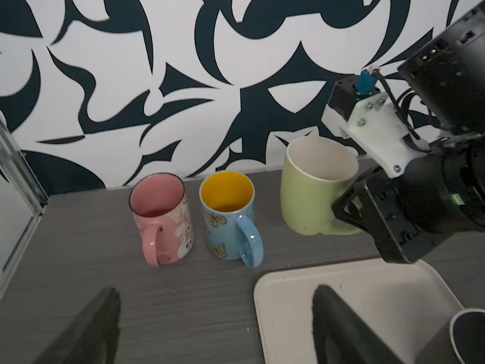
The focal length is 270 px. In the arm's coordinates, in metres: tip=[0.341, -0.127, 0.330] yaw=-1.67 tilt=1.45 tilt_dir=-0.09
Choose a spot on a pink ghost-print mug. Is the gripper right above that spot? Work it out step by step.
Pink ghost-print mug: pixel (158, 196)
Where the gripper would land: below the image
Gap right in the image ≈ -0.106 m
Gap up in the image ≈ 0.291 m
Image right, in the arm's axes = (cos(yaw), sin(yaw)) = (cos(-1.67), sin(-1.67)) = (-0.099, -0.995)
Image up, in the arm's axes = (-sin(yaw), cos(yaw)) = (0.995, -0.099)
Move = gap right × image right + gap up × image up = -0.106 × (-0.099, -0.995) + 0.291 × (0.995, -0.099) = (0.300, 0.077) m
New position = tip + move = (0.341, -0.127) + (0.300, 0.077) = (0.641, -0.050) m
Distance to move = √(0.300² + 0.077²) = 0.310 m
Lined up (within 0.02 m)? 0.310 ≥ 0.02, so no
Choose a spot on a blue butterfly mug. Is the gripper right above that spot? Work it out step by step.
Blue butterfly mug: pixel (233, 238)
Where the gripper would land: below the image
Gap right in the image ≈ 0.015 m
Gap up in the image ≈ 0.220 m
Image right, in the arm's axes = (cos(yaw), sin(yaw)) = (cos(-1.67), sin(-1.67)) = (-0.099, -0.995)
Image up, in the arm's axes = (-sin(yaw), cos(yaw)) = (0.995, -0.099)
Move = gap right × image right + gap up × image up = 0.015 × (-0.099, -0.995) + 0.220 × (0.995, -0.099) = (0.217, -0.037) m
New position = tip + move = (0.341, -0.127) + (0.217, -0.037) = (0.558, -0.164) m
Distance to move = √(0.217² + (-0.037)²) = 0.220 m
Lined up (within 0.02 m)? 0.220 ≥ 0.02, so no
